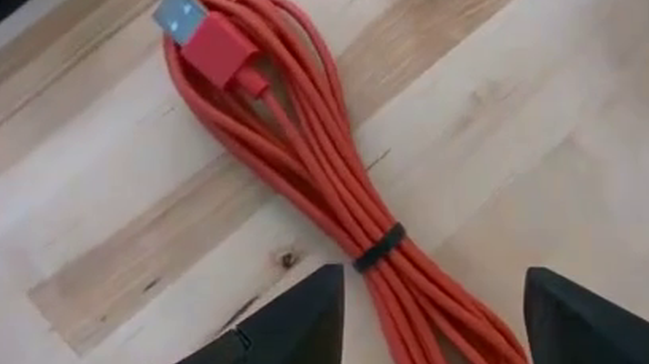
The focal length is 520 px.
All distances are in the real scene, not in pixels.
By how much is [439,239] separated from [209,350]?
10.6cm

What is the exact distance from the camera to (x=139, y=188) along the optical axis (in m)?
0.173

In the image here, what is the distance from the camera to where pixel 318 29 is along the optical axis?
17.5 centimetres

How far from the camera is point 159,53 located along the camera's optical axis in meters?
0.178

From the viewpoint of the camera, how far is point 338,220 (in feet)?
0.530

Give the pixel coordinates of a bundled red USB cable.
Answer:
(341, 221)

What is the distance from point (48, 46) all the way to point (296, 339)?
0.153 metres

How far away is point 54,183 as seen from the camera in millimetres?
176

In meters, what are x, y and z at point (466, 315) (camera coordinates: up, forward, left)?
(-0.040, 0.148, -0.043)

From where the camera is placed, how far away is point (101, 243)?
172 millimetres

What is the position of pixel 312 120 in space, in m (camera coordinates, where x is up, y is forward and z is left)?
(0.019, 0.159, 0.003)

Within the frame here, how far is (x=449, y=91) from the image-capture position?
0.168 metres

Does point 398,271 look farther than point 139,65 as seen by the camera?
No

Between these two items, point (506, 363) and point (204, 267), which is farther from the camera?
point (204, 267)

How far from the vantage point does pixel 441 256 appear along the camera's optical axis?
162 mm

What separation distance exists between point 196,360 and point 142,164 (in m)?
0.117

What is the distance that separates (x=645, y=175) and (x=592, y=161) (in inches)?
0.72
